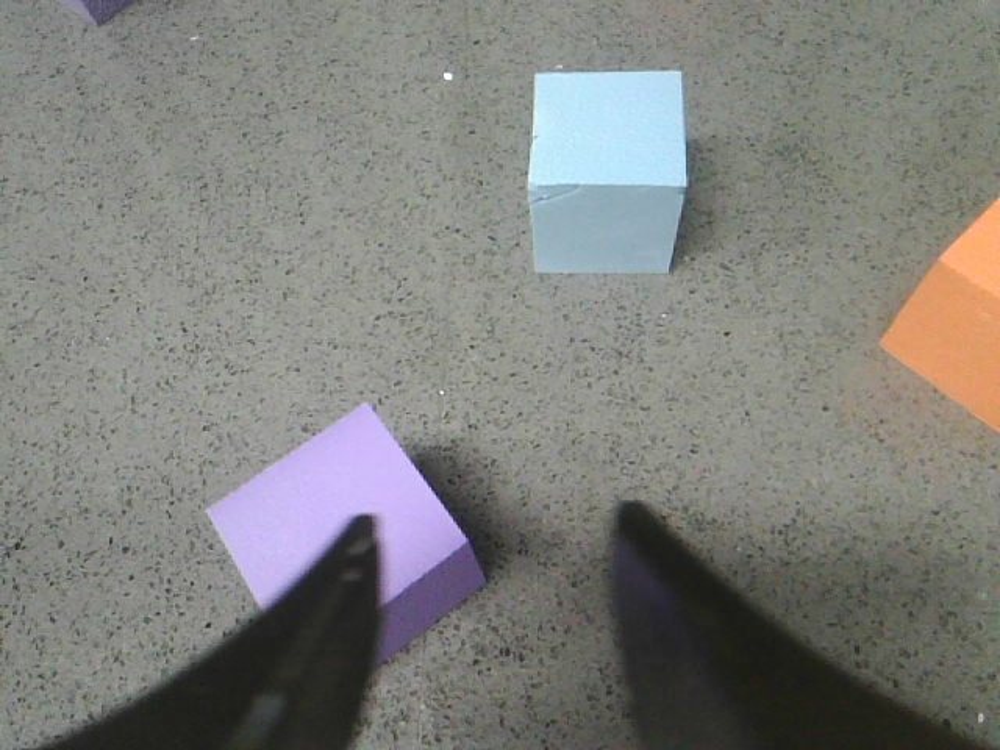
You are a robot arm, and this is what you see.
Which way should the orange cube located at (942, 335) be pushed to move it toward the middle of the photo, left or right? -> left
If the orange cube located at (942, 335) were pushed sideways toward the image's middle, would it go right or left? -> left
